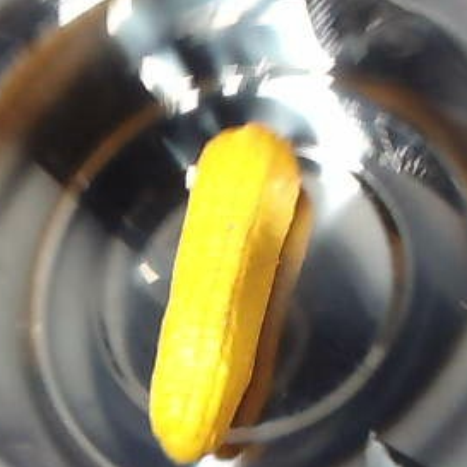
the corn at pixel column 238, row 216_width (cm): 3.7
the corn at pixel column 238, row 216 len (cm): 12.8
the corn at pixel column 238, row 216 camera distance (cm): 28.1
